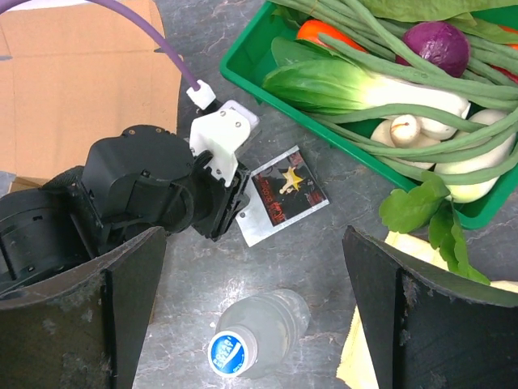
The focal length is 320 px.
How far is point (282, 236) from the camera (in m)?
0.43
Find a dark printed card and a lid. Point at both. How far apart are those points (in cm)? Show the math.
Dark printed card: pixel (288, 190), depth ≈ 43.3 cm
Lid: pixel (232, 348), depth ≈ 21.2 cm
Offset across the image ≈ 12.4 cm
Depth offset = 43.3 - 21.2 = 22.1 cm
Total distance = √(offset across the image² + depth offset²) = √(12.4² + 22.1²) = 25.3 cm
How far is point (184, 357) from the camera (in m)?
0.43
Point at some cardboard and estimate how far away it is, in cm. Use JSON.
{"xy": [83, 74], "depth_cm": 44.6}
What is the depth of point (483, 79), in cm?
35.3
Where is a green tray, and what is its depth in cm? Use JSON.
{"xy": [247, 62], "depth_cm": 45.8}
